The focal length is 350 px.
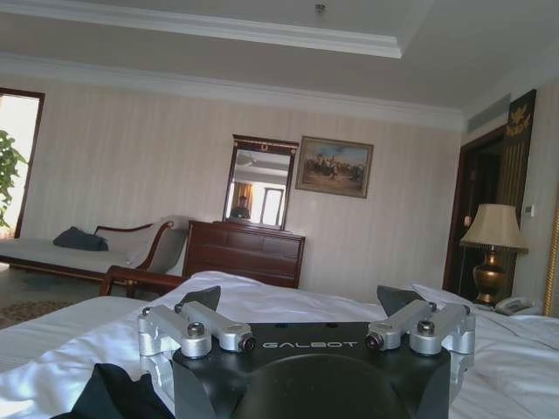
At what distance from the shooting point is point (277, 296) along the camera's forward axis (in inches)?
60.69

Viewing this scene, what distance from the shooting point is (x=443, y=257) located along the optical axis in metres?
3.700

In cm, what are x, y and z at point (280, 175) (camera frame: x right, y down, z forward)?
(0.5, -40.9, 379.6)

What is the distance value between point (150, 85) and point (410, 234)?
3.374 m

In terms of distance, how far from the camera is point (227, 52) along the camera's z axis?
10.506 ft

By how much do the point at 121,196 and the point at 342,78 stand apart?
2717 mm

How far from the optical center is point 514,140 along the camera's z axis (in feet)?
8.907

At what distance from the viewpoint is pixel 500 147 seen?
3.165m

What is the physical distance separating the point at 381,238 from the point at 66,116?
12.588 ft

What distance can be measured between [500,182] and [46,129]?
4721mm

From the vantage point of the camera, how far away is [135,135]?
3920 mm

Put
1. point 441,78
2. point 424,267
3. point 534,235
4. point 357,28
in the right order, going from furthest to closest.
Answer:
point 424,267 → point 441,78 → point 357,28 → point 534,235

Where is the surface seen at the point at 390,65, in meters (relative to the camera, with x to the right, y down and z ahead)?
(0.973, -1.297, 3.021)

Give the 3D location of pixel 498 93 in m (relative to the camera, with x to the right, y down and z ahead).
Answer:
(1.952, -1.069, 3.062)

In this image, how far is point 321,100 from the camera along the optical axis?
3.846 meters

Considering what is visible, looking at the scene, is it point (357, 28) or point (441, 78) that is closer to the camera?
point (357, 28)

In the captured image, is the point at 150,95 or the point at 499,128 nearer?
the point at 499,128

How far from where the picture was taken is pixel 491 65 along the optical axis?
2809 millimetres

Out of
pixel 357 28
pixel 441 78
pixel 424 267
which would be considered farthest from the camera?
pixel 424 267

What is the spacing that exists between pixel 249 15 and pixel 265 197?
1.763m

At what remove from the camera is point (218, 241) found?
3369 millimetres

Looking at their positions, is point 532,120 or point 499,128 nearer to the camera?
point 532,120

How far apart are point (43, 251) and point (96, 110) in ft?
5.678
